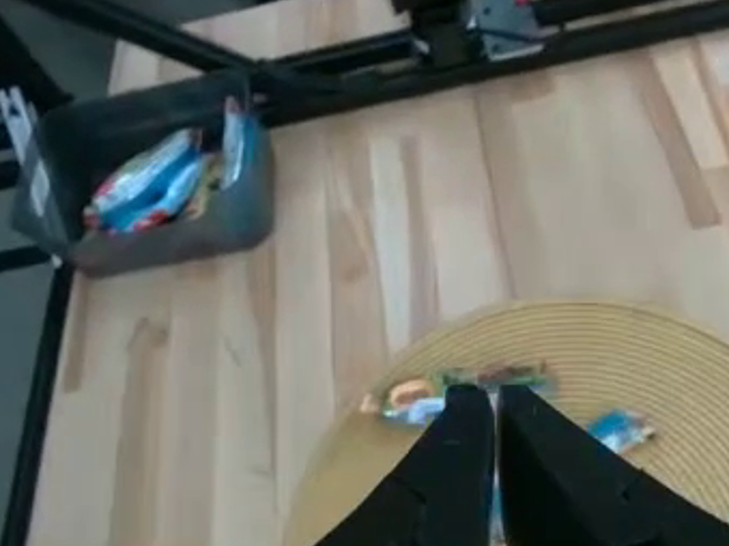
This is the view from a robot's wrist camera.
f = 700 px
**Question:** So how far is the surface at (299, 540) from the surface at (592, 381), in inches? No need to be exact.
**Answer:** 9 inches

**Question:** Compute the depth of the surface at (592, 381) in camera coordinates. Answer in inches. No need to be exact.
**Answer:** 18 inches

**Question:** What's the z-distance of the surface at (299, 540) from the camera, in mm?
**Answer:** 461 millimeters

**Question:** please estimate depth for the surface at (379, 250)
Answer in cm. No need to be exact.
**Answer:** 57 centimeters

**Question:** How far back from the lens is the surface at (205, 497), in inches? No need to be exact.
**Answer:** 20 inches

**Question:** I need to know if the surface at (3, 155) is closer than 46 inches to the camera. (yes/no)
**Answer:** Yes

